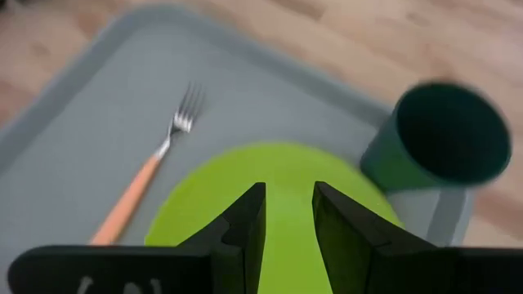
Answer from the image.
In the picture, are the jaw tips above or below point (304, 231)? In the picture, the jaw tips are above point (304, 231).
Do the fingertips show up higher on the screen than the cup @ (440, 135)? No.
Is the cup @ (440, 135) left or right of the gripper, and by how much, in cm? 14.1 cm right to line up with the cup @ (440, 135).
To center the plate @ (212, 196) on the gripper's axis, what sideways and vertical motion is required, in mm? The in-plane displacement from the gripper axis to the plate @ (212, 196) amounts to 59 mm left and 77 mm down.
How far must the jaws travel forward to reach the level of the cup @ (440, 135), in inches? About 4.7 in along the axis.
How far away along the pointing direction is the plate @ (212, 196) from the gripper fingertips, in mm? Estimated 127 mm.
